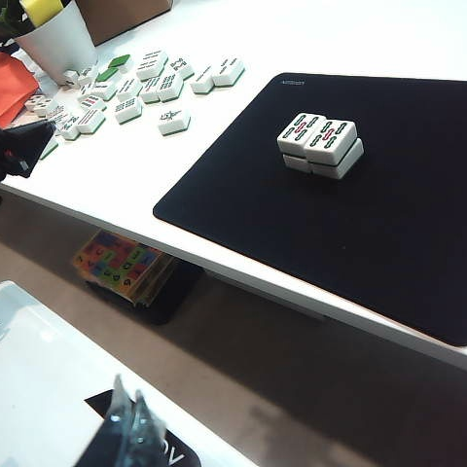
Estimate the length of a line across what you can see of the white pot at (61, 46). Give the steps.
True size ≈ 12.8 cm
Edge pixels: (37, 63), (86, 30)
Apparent size = √((86 − 37)² + (63 − 30)²) = 59 px
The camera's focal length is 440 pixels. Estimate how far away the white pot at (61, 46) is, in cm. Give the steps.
Depth = focal length × true size ÷ apparent size = 440 × 12.8 ÷ 59 = 95.5 cm
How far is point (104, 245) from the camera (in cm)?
148.3
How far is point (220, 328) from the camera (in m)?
1.321
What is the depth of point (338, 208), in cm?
42.6
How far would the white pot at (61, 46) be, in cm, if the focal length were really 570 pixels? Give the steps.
Depth = focal length × true size ÷ apparent size = 570 × 12.8 ÷ 59 = 123.7 cm
